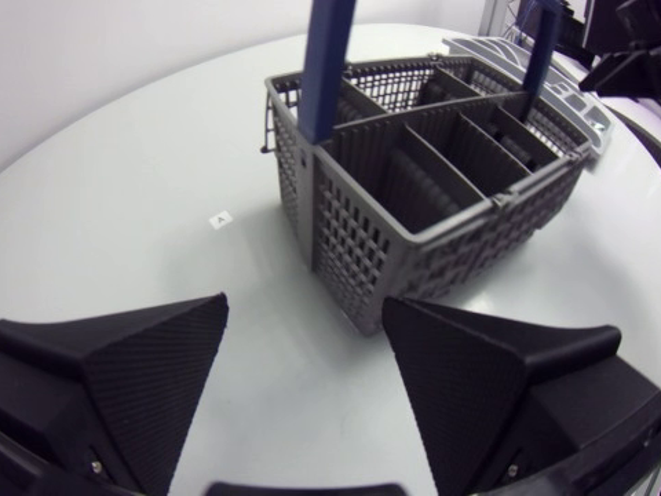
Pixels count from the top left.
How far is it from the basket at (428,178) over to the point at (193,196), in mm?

~213 millimetres

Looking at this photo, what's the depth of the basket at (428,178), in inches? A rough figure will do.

That's 7 inches.

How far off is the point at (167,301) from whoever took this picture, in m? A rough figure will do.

Its depth is about 0.21 metres.

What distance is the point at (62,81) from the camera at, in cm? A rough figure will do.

31 centimetres.

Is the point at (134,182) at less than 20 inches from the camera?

Yes.

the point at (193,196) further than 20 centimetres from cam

Yes.

